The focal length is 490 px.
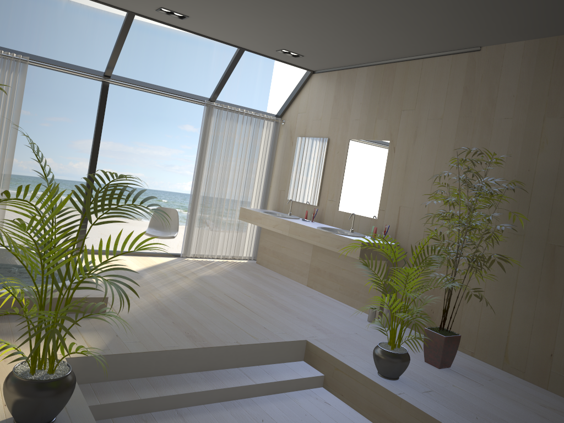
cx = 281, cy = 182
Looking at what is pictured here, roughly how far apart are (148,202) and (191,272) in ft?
36.3

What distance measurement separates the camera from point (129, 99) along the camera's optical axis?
15777 mm

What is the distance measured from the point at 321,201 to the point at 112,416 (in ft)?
12.4

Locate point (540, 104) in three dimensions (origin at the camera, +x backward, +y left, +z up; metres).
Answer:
(-3.99, -2.12, 0.63)

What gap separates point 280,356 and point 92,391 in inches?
56.9

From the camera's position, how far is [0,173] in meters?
5.14

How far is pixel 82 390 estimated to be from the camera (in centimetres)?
291

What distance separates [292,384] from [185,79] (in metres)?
14.1

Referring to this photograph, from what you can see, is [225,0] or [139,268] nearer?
[225,0]

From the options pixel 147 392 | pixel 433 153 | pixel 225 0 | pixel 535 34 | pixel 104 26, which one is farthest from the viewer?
pixel 104 26

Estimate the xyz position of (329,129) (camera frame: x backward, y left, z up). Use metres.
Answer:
(-6.19, -0.60, 0.67)

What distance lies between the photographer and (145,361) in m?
3.19

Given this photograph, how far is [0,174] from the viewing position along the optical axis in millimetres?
5144

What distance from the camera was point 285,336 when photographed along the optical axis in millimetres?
3955

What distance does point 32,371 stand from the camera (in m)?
2.15

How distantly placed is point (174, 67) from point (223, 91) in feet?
5.89

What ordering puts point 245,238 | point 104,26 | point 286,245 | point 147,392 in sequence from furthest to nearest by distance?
1. point 104,26
2. point 245,238
3. point 286,245
4. point 147,392

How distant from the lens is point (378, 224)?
5300mm

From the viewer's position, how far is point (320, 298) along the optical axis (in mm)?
5456

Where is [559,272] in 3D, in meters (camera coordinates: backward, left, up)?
(-3.71, -2.12, -0.69)

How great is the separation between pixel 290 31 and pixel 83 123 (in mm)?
12047

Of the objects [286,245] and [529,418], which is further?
[286,245]

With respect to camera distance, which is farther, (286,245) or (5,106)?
(286,245)
